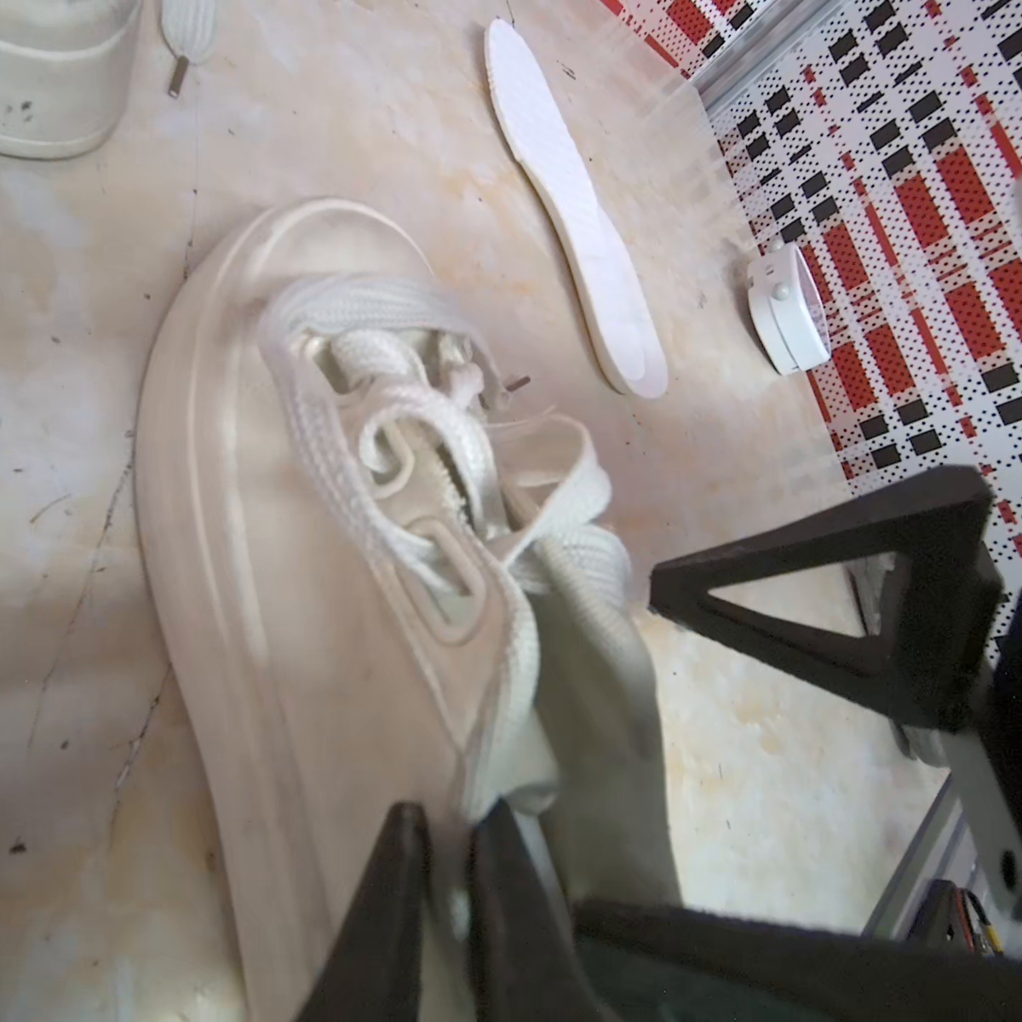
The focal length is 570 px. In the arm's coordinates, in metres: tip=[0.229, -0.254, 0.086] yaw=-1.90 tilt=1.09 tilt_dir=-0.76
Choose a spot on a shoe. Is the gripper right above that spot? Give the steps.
Shoe: pixel (6, 76)
Going straight down, the gripper lands at: (262, 825)
Gap right in the image ~ -0.099 m
Gap up in the image ~ 0.152 m
Image right, in the arm's axes = (cos(yaw), sin(yaw)) = (cos(-1.90), sin(-1.90)) = (-0.323, -0.946)
Image up, in the arm's axes = (-sin(yaw), cos(yaw)) = (0.946, -0.323)
Move = gap right * image right + gap up * image up = -0.099 * (-0.323, -0.946) + 0.152 * (0.946, -0.323) = (0.176, 0.045) m
Target = tip + move = (0.229, -0.254) + (0.176, 0.045) = (0.405, -0.209) m
Length of the move = sqrt(0.176**2 + 0.045**2) = 0.182 m
Lined up (within 0.02 m)? 0.182 >= 0.02, so no
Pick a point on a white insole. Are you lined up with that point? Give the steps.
White insole: pixel (523, 100)
Going straight down, the gripper lands at: (262, 825)
Gap right in the image ~ 0.107 m
Gap up in the image ~ 0.376 m
Image right, in the arm's axes = (cos(yaw), sin(yaw)) = (cos(-1.90), sin(-1.90)) = (-0.323, -0.946)
Image up, in the arm's axes = (-sin(yaw), cos(yaw)) = (0.946, -0.323)
Move = gap right * image right + gap up * image up = 0.107 * (-0.323, -0.946) + 0.376 * (0.946, -0.323) = (0.321, -0.223) m
Target = tip + move = (0.229, -0.254) + (0.321, -0.223) = (0.550, -0.477) m
Length of the move = sqrt(0.321**2 + (-0.223)**2) = 0.391 m
Lined up (within 0.02 m)? 0.391 >= 0.02, so no
